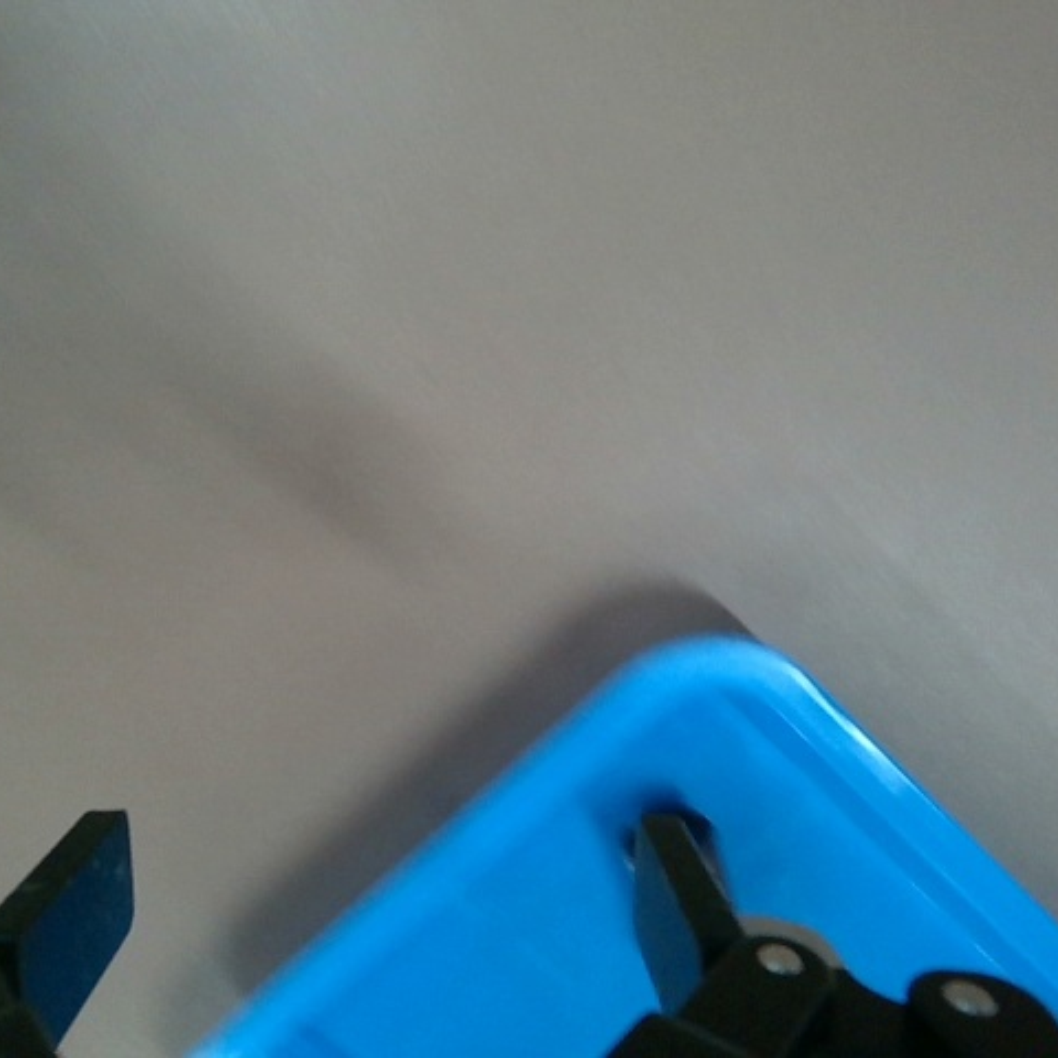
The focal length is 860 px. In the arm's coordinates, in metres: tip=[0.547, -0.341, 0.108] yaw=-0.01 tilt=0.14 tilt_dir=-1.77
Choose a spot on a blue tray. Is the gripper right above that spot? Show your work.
Blue tray: pixel (497, 948)
Going straight down, the gripper lands at: (413, 654)
Offset right in the picture ≈ 0.026 m
Offset up in the picture ≈ -0.109 m
Picture right, in the arm's axes = (cos(yaw), sin(yaw)) = (cos(-0.01), sin(-0.01)) = (1.000, -0.010)
Picture up, in the arm's axes = (-sin(yaw), cos(yaw)) = (0.010, 1.000)
Move = offset right × picture right + offset up × picture up = 0.026 × (1.000, -0.010) + (-0.109) × (0.010, 1.000) = (0.025, -0.109) m
Goal = tip + move = (0.547, -0.341) + (0.025, -0.109) = (0.572, -0.450) m
Length of the move = √(0.025² + (-0.109)²) = 0.112 m
Lined up (within 0.02 m)? 0.112 ≥ 0.02, so no
